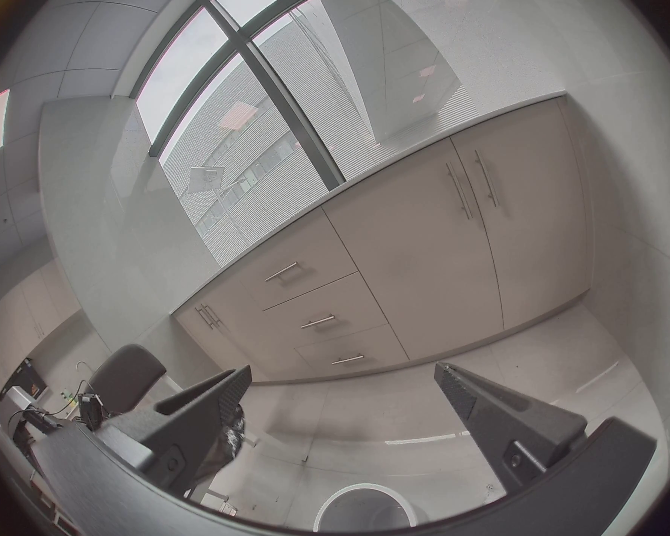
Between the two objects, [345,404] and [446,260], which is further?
[345,404]

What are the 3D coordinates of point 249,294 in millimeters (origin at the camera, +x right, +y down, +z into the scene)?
(-343, 107, 742)

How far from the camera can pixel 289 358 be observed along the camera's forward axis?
0.876 meters

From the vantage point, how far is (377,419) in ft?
2.129

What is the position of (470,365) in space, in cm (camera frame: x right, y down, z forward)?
(53.5, 38.7, 62.2)

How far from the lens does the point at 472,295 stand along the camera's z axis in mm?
521

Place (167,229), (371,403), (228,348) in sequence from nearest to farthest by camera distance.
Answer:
1. (371,403)
2. (228,348)
3. (167,229)

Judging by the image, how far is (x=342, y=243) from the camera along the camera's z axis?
0.555 metres

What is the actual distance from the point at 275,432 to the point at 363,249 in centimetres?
102.9

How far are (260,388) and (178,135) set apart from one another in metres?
1.961

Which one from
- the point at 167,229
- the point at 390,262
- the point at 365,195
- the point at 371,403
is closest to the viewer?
the point at 365,195

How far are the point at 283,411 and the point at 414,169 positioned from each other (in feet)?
4.127

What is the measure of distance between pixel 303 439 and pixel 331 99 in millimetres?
1626

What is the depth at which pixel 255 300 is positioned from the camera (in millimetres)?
749

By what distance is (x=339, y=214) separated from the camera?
20.45 inches

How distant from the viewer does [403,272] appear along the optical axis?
54.9cm

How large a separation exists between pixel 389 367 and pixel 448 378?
88.0 centimetres

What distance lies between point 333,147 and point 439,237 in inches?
28.58

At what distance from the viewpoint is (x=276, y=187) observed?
3.447 feet

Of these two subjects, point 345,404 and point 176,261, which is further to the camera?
point 176,261

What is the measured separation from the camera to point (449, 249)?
1.587ft

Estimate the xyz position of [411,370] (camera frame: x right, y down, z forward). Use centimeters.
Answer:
(34.3, 45.7, 77.4)
